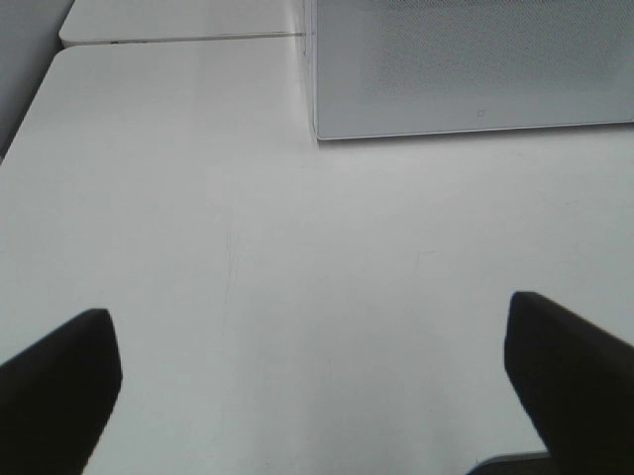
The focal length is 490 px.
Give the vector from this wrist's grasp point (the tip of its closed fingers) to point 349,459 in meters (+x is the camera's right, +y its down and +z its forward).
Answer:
(0.022, 0.127, 0.200)

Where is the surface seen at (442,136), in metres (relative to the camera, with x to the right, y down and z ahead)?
(0.137, -0.087, 0.530)

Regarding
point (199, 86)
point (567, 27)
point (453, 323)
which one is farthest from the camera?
point (199, 86)

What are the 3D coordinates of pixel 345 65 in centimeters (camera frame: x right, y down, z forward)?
(2.7, -13.6, 44.4)

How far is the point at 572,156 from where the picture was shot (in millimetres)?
501

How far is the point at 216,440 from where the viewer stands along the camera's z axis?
1.087 feet

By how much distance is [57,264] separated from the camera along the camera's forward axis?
0.437m

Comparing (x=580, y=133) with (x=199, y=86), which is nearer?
(x=580, y=133)

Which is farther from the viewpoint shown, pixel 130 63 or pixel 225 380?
pixel 130 63

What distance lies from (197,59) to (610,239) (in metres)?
0.525

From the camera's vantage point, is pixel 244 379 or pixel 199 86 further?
pixel 199 86

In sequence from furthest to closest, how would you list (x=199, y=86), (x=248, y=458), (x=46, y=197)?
(x=199, y=86)
(x=46, y=197)
(x=248, y=458)

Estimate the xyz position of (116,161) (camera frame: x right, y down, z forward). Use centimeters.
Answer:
(-21.2, -5.8, 52.5)

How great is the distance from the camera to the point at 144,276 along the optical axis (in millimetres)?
424

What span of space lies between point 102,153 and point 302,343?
0.319m

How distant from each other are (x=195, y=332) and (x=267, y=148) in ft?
0.728

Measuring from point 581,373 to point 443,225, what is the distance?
36.1cm

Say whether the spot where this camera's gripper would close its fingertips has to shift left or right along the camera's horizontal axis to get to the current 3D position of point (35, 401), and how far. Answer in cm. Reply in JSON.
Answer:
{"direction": "left", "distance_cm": 5.0}

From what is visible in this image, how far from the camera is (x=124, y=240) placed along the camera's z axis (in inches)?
17.78

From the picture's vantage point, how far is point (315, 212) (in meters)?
0.466

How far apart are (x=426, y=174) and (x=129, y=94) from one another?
37.7 centimetres

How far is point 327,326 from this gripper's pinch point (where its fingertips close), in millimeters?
271

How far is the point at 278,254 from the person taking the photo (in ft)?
1.424

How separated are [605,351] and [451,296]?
0.318 metres

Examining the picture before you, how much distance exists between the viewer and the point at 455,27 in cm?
43.1

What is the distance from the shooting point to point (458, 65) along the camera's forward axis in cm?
46.0

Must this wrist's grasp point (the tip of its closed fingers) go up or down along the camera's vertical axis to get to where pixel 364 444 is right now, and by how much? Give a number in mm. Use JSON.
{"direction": "down", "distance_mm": 120}
